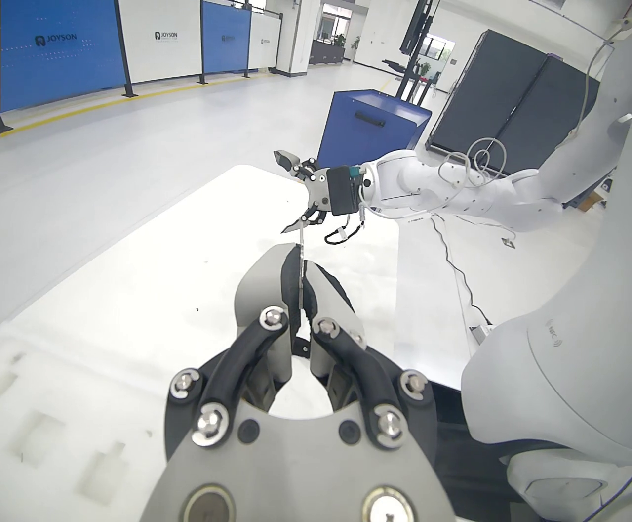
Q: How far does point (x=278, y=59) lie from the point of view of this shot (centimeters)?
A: 482.9 centimeters
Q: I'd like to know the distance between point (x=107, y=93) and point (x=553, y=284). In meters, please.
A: 5.037 meters
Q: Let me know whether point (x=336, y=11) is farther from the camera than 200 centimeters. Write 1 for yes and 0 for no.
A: 1
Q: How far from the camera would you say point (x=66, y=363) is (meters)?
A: 0.278 meters
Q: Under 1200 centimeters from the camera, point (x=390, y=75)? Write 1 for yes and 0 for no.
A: 1
